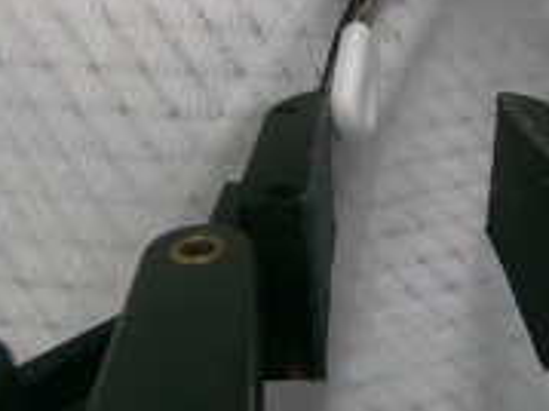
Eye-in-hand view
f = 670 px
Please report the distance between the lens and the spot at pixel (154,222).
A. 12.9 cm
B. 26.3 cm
A
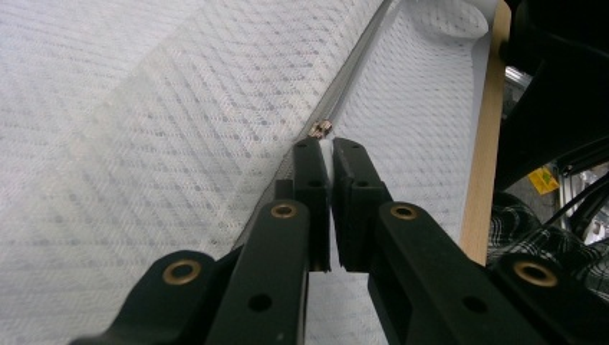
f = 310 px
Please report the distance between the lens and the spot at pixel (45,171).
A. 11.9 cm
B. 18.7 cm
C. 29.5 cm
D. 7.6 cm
A
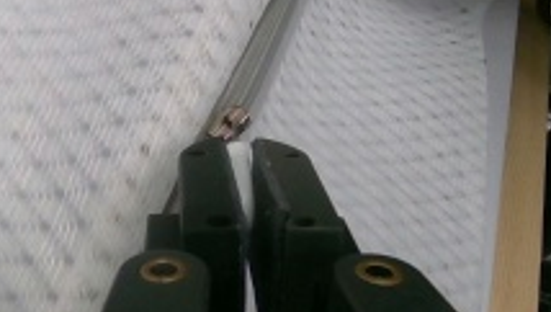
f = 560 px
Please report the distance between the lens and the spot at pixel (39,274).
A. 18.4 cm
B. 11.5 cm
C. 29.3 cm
B
